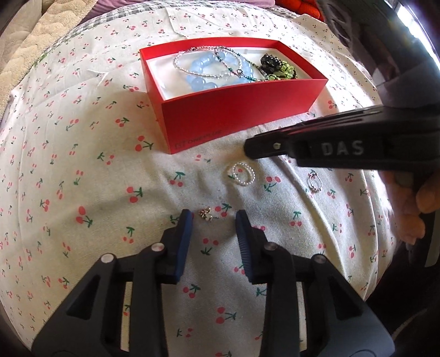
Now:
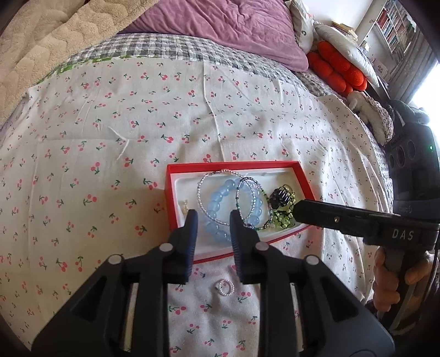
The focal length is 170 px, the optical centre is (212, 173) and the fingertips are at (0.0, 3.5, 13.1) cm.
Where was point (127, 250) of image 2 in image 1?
[107, 144]
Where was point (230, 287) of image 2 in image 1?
[248, 173]
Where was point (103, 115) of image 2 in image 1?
[81, 65]
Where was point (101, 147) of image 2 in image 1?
[82, 86]
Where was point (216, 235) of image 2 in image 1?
[204, 89]
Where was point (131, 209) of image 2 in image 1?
[111, 108]
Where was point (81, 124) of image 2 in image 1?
[62, 79]
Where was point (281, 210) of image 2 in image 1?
[277, 75]
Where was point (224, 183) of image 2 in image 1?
[203, 55]
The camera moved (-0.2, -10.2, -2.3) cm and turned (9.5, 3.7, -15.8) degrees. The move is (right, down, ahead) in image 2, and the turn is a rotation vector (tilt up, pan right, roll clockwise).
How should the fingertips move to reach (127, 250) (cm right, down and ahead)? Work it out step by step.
Same point in image 1: (107, 144)
Lens distortion: too large to triangulate
Estimated depth: about 14.1 cm
Right of the camera: about -8.5 cm
Down from the camera: about 7.7 cm
Offset = (right, down, depth) - fingertips = (-8.5, 7.7, 14.1) - (0.0, 3.5, 13.1) = (-8.5, 4.2, 1.0) cm
Would the fingertips close on that exact spot? no
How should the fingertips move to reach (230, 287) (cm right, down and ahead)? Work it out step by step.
Same point in image 1: (248, 173)
Lens distortion: too large to triangulate
Estimated depth: about 16.3 cm
Right of the camera: about 2.0 cm
Down from the camera: about 13.2 cm
Offset = (right, down, depth) - fingertips = (2.0, 13.2, 16.3) - (0.0, 3.5, 13.1) = (2.0, 9.7, 3.2) cm
Would the fingertips close on that exact spot? no
